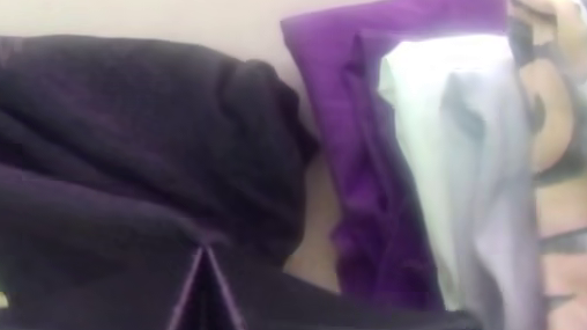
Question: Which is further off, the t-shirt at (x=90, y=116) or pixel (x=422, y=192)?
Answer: Of the pair the t-shirt at (x=90, y=116) and pixel (x=422, y=192), the one farther out is the t-shirt at (x=90, y=116).

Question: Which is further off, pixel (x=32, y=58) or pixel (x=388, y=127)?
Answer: Of the pair pixel (x=32, y=58) and pixel (x=388, y=127), the one farther out is pixel (x=32, y=58).

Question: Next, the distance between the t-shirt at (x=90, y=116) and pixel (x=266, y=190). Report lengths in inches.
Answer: The direct distance between the t-shirt at (x=90, y=116) and pixel (x=266, y=190) works out to 4.2 inches.

